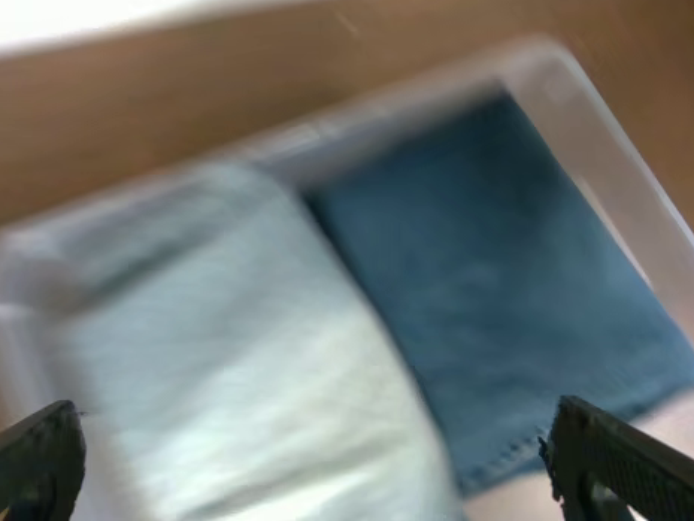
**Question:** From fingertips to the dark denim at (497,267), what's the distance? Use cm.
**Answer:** 22.1

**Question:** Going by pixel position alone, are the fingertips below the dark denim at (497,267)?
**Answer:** yes

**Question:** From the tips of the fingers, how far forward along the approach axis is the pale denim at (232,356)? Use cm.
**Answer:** 12.4

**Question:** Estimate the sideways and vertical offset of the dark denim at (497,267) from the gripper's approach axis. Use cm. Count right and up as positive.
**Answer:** 10.5, -6.2

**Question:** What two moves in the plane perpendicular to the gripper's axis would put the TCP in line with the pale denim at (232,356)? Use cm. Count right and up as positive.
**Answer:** -4.4, -8.0

